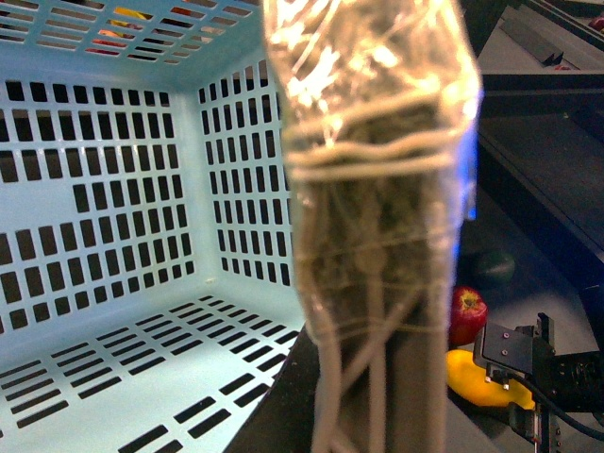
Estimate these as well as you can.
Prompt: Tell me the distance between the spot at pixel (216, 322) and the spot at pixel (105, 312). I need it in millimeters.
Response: 94 mm

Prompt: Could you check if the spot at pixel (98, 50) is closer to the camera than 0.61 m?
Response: Yes

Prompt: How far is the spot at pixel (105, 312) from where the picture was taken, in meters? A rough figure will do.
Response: 0.31 m

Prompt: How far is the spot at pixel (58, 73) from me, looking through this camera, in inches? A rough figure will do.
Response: 11 in

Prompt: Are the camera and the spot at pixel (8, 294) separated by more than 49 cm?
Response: No

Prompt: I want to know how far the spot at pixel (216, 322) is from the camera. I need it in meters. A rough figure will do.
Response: 0.30 m

